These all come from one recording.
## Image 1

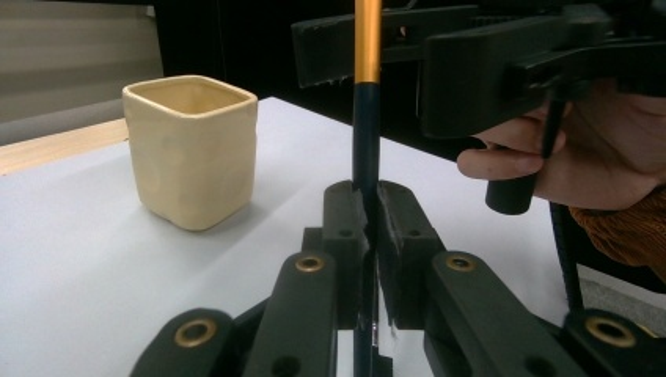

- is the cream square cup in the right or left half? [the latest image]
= left
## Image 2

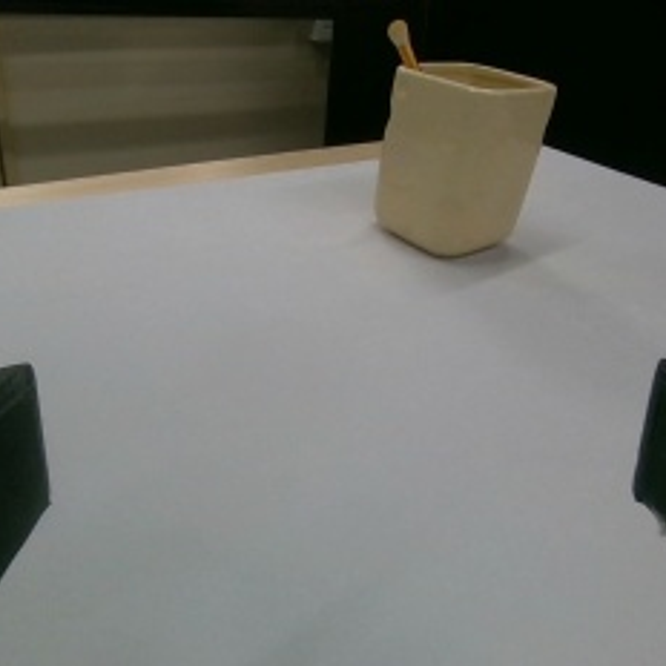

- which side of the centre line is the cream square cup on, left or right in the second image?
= right
